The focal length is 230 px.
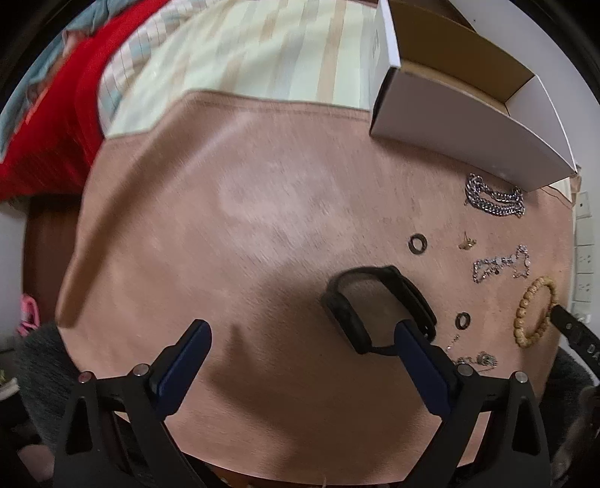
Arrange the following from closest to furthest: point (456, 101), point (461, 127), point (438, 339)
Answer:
point (456, 101) → point (461, 127) → point (438, 339)

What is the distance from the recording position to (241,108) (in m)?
0.148

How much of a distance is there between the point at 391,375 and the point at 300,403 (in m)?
0.066

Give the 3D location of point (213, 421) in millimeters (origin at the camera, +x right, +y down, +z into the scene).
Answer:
(-70, 133, 138)

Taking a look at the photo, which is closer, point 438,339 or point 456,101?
point 456,101

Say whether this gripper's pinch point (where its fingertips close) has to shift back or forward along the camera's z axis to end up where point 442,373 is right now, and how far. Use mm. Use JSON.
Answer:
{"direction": "back", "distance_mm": 65}

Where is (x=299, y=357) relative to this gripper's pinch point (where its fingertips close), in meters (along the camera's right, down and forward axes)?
(-0.001, 0.032, 0.009)

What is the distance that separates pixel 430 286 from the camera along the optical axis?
0.138 m

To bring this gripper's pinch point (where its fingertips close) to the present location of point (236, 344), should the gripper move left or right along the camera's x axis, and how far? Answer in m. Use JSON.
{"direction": "left", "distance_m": 0.044}

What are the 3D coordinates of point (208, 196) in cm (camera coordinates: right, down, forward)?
(-6.5, -4.0, 14.7)

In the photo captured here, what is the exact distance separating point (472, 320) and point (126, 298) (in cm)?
27.3

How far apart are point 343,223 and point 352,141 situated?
0.061m

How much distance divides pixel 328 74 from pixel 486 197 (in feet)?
0.541

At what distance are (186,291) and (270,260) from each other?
0.065m

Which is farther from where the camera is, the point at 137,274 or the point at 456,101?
the point at 137,274

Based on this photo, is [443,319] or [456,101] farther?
[443,319]

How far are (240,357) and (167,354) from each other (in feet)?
0.230

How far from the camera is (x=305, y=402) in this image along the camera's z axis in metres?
0.137

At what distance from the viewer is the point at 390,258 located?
0.140 m

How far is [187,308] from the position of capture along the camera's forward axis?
0.473 ft

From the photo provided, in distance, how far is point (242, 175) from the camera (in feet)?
0.483

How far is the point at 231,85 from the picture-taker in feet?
0.450

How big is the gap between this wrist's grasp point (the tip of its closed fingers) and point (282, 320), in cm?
1.7

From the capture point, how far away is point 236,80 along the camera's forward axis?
137 millimetres

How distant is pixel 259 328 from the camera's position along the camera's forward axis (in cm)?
14.2

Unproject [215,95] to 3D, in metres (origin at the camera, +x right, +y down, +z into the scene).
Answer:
(-0.066, -0.121, 0.136)

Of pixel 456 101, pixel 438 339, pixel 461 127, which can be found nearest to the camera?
pixel 456 101
